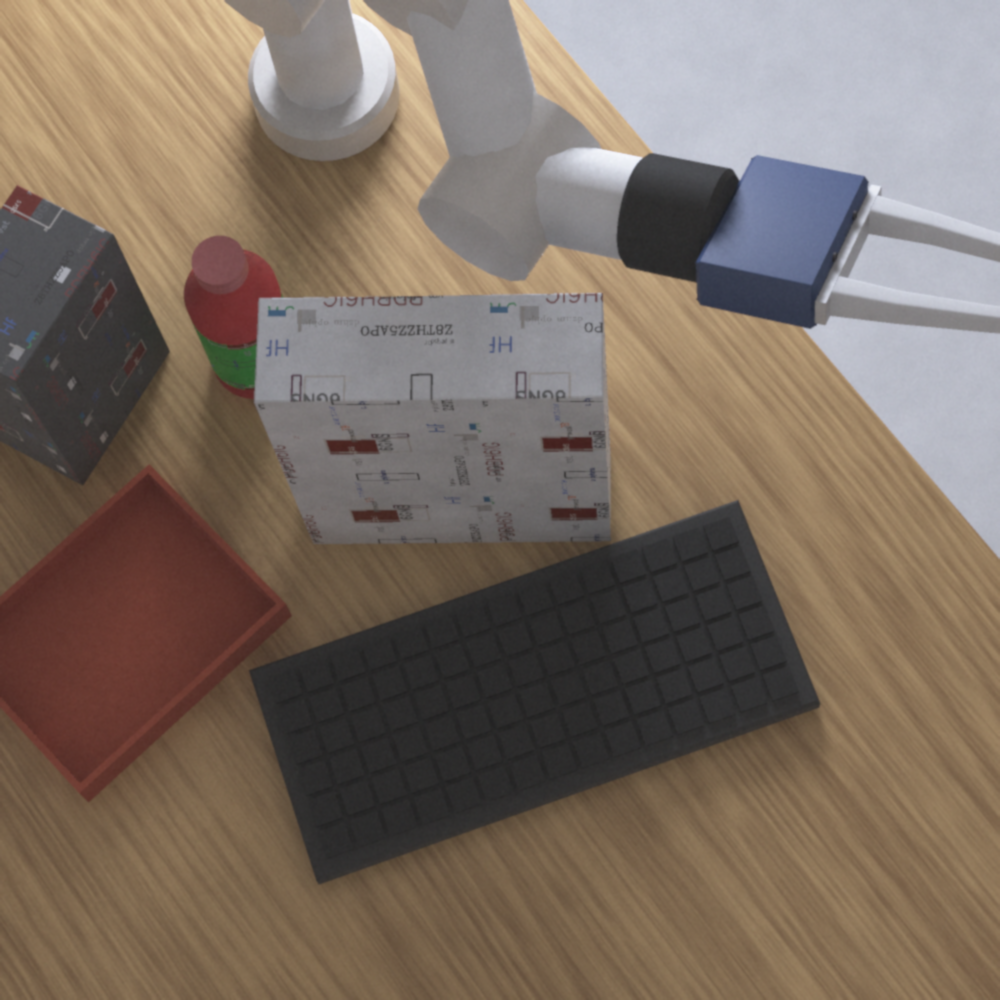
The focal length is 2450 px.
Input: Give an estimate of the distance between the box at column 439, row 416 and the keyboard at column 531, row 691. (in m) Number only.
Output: 0.2
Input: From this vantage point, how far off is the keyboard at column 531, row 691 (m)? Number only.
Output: 1.4
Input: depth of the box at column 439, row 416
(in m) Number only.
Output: 1.3
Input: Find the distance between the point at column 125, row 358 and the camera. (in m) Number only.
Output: 1.4
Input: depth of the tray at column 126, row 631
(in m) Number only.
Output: 1.4
